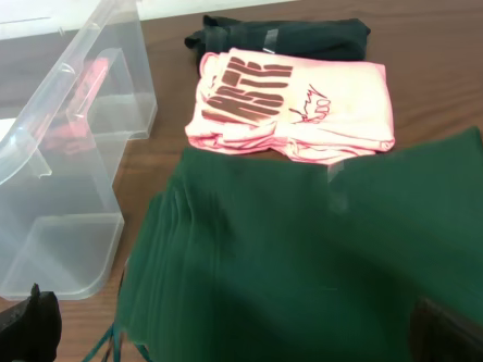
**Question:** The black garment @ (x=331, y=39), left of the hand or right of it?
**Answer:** right

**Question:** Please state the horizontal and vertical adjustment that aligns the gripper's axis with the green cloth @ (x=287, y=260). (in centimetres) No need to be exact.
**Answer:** right 3 / down 5

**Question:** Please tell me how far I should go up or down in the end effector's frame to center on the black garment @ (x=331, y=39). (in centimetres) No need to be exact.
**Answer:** up 7

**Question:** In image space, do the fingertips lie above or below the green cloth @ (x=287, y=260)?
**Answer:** below

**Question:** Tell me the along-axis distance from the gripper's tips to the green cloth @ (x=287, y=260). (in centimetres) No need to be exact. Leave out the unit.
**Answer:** 11

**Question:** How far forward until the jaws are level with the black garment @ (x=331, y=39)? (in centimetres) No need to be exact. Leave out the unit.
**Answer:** 34

